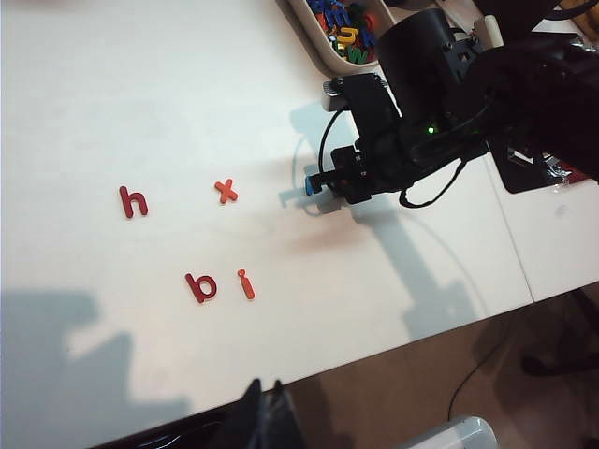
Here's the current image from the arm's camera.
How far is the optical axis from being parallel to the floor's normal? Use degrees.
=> 28
